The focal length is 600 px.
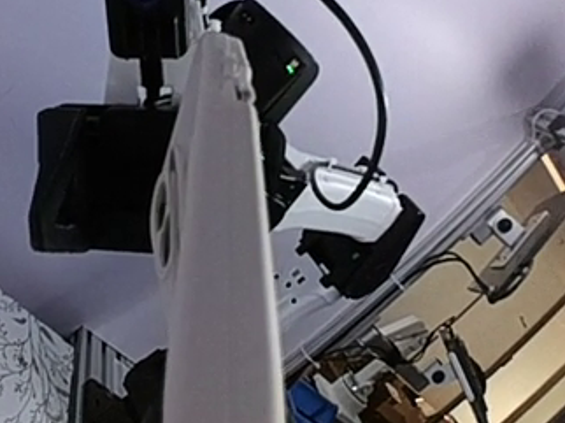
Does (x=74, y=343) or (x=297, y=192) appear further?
(x=74, y=343)

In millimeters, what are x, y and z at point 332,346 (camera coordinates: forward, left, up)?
(951, -82, -218)

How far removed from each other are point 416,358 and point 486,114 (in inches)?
17.06

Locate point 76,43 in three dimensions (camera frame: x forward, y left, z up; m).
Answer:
(0.684, 0.253, 0.205)

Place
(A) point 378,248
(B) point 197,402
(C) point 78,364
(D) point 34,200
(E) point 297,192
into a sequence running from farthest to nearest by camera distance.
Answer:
1. (C) point 78,364
2. (A) point 378,248
3. (E) point 297,192
4. (D) point 34,200
5. (B) point 197,402

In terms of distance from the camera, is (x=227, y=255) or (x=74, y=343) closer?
(x=227, y=255)

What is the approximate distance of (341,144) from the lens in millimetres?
830

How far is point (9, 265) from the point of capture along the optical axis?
2.541 feet

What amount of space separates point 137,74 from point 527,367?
19.106ft

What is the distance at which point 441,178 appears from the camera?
0.897 m

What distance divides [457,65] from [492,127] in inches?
4.81

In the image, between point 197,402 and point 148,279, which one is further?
point 148,279

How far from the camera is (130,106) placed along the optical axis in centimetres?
26.2

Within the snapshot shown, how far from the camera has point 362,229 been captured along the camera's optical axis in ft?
1.865

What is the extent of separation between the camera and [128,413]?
2.289 feet

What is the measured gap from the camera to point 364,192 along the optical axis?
1.724 feet

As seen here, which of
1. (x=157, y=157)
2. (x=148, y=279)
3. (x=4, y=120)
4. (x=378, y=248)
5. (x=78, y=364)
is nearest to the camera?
(x=157, y=157)

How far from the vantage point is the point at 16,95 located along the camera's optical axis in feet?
2.261

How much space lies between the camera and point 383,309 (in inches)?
37.12

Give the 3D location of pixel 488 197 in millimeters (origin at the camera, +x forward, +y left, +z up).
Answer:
(921, -329, 16)

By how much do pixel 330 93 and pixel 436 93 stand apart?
16.4cm

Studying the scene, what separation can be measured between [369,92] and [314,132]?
0.310ft

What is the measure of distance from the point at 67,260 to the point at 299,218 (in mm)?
452
